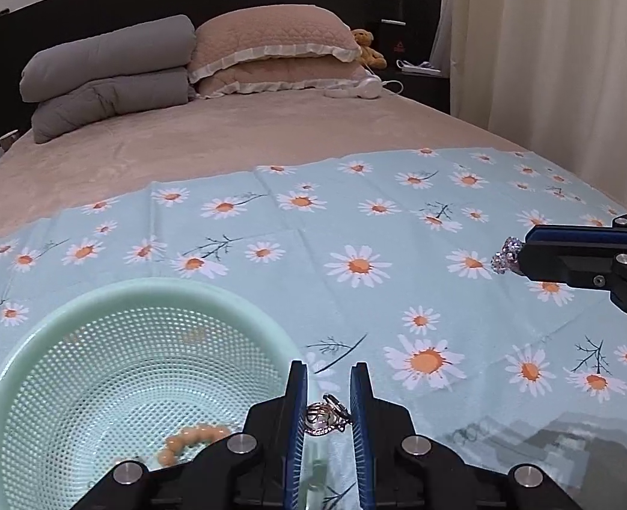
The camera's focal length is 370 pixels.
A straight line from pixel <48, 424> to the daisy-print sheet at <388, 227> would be 40 centimetres long.
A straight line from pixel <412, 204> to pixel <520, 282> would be 19 centimetres long.
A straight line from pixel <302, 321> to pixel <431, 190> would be 34 centimetres long.
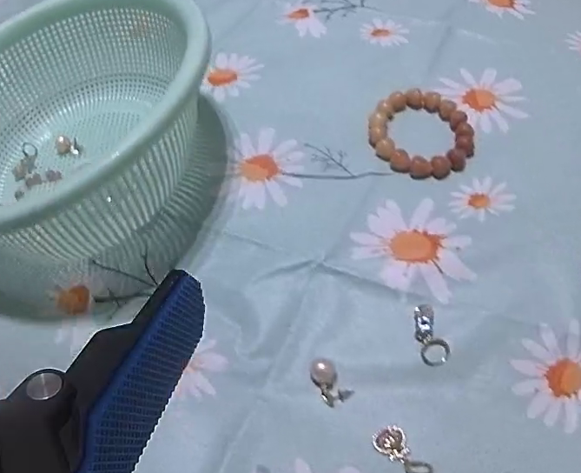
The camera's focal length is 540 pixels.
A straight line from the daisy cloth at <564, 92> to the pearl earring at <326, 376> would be 26 centimetres long.
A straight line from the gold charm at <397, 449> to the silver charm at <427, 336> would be 6 centimetres long.
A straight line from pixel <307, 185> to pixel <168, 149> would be 8 centimetres long.
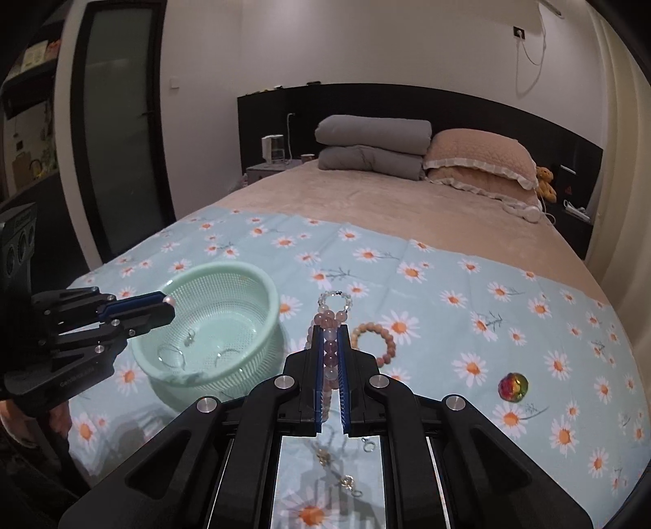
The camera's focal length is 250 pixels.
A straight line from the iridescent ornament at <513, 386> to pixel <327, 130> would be 138 centimetres long.
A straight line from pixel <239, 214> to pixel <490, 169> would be 118 centimetres long.
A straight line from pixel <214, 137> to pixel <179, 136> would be 37 centimetres long.
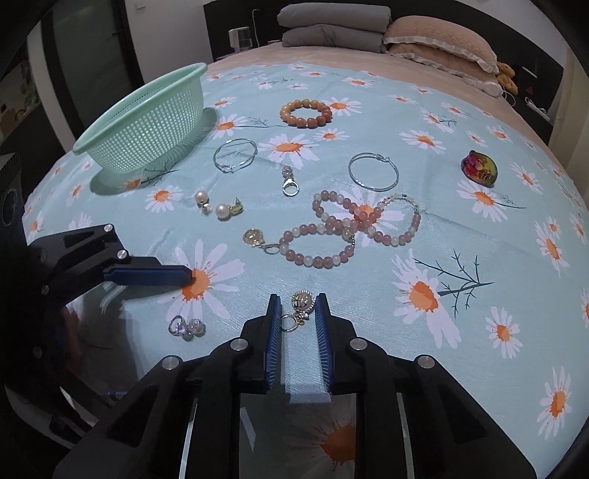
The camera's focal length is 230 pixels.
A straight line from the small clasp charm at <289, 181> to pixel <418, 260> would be 11 centimetres long.
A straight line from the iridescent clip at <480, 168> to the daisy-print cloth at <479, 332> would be 17 centimetres long.
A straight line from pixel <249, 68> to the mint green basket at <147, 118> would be 51 centimetres long.
